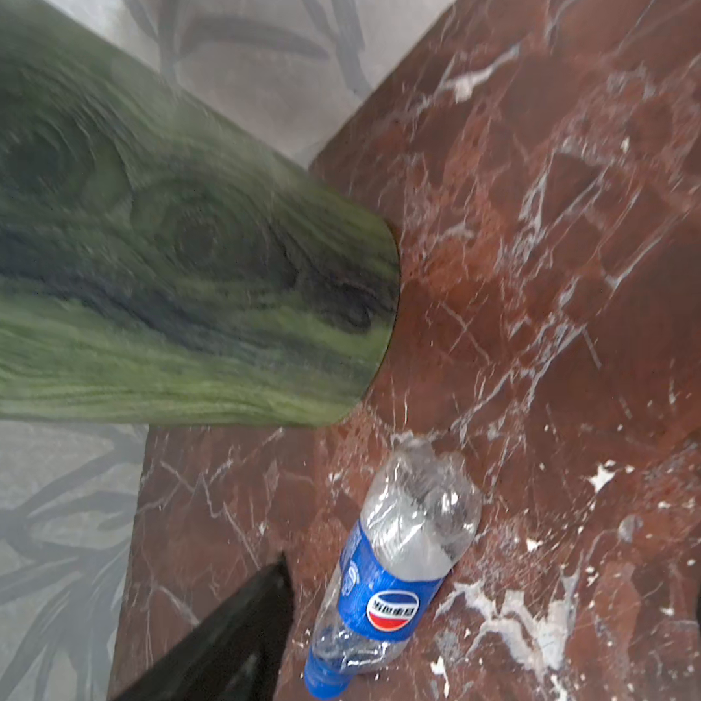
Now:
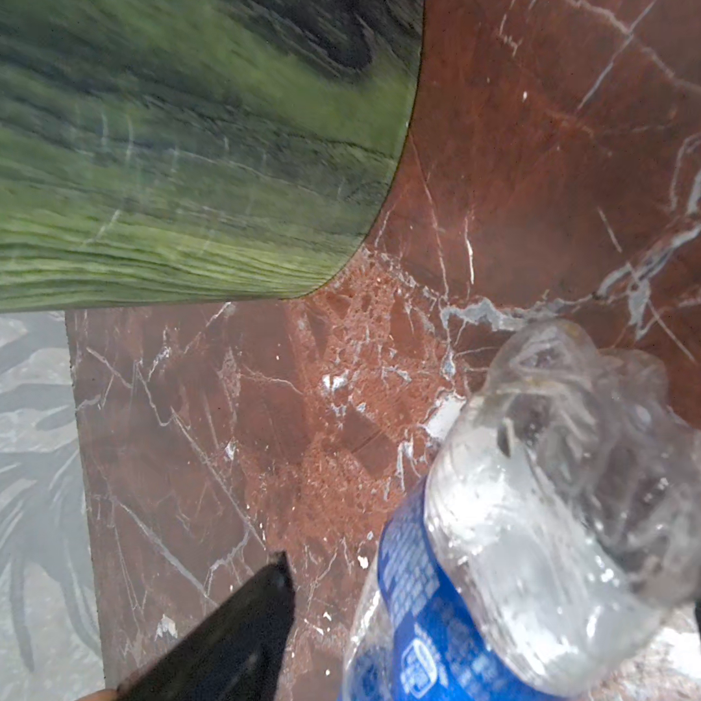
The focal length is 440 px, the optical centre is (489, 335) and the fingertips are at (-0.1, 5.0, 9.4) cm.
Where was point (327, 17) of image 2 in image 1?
[353, 311]
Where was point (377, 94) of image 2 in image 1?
[372, 337]
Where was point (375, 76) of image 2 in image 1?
[372, 330]
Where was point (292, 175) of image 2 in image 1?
[329, 371]
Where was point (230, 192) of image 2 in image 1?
[303, 378]
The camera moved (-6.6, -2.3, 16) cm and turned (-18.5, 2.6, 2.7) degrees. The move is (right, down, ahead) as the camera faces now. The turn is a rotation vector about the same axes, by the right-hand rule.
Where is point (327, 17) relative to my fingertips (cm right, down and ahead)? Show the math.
Same point in image 1: (353, 311)
Lens distortion: small, but non-square pixels can throw off triangulation
Depth ≈ 12.1 cm
Right of the camera ≈ -4.4 cm
Down from the camera ≈ -8.2 cm
Offset = (right, down, depth) - fingertips = (-4.4, -8.2, 12.1) - (-0.1, 5.0, 9.4) = (-4.3, -13.2, 2.7) cm
Between the fingers? no
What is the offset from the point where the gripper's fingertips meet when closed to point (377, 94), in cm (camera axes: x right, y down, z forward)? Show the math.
Same point in image 1: (372, 337)
Lens distortion: small, but non-square pixels can throw off triangulation
Depth ≈ 14.1 cm
Right of the camera ≈ -3.6 cm
Down from the camera ≈ -7.3 cm
Offset = (right, down, depth) - fingertips = (-3.6, -7.3, 14.1) - (-0.1, 5.0, 9.4) = (-3.5, -12.3, 4.7) cm
Between the fingers? no
